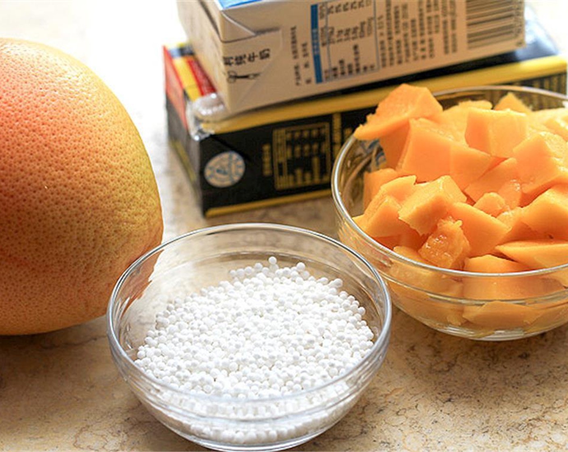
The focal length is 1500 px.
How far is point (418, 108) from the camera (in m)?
0.549
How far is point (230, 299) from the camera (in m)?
0.520
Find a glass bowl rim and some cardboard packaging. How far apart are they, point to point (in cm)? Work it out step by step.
Glass bowl rim: at (221, 400), depth ≈ 46.5 cm
Cardboard packaging: at (309, 126), depth ≈ 59.5 cm
Gap in the image plane ≈ 9.8 cm
Depth gap = 59.5 - 46.5 = 13.0 cm
Straight-line distance = sqrt(gap in the image plane^2 + depth gap^2) = sqrt(9.8^2 + 13.0^2) = 16.3 cm
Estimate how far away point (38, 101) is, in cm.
49.8
